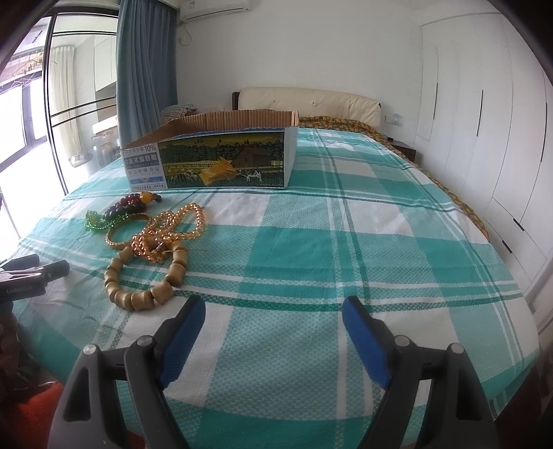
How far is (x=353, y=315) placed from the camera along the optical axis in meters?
0.092

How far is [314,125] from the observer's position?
1.957m

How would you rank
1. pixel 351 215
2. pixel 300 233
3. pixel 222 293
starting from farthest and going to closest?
1. pixel 351 215
2. pixel 300 233
3. pixel 222 293

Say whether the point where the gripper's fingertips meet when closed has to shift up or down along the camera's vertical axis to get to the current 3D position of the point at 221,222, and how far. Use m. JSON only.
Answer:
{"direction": "up", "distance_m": 0.054}

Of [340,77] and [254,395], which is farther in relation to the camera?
[340,77]

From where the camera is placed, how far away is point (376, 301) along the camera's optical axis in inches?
5.64

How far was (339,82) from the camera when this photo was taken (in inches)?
75.25

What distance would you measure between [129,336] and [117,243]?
0.396 feet

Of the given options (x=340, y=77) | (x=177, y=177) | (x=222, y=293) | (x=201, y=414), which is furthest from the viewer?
(x=340, y=77)

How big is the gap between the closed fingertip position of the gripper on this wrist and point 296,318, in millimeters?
24

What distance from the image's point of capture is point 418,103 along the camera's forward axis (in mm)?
1867

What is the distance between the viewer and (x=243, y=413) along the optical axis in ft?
0.281

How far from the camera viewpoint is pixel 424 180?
1.115 ft

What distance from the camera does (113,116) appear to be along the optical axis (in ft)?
5.544

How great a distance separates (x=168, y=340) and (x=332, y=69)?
9.112 feet

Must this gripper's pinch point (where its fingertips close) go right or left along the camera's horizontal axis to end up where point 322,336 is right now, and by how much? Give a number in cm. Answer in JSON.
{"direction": "right", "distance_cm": 3.1}

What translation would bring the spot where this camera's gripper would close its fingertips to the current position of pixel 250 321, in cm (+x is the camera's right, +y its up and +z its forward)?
(-1.6, -1.9, 0.6)

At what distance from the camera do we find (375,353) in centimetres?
6.6

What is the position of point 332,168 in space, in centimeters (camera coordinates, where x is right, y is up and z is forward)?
(11.0, 13.0, 36.5)

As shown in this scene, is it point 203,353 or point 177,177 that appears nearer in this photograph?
point 203,353

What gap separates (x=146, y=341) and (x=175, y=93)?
3.072 m

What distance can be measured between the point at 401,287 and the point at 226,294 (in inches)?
5.59

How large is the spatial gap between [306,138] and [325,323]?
1.854 ft

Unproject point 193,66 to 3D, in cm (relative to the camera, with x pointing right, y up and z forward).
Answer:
(-99.9, 218.1, 188.6)

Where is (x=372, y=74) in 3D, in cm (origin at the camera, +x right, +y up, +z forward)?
(120.6, 198.9, 177.2)

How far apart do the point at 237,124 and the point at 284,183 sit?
0.233 m

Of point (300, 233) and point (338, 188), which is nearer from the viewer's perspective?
point (300, 233)
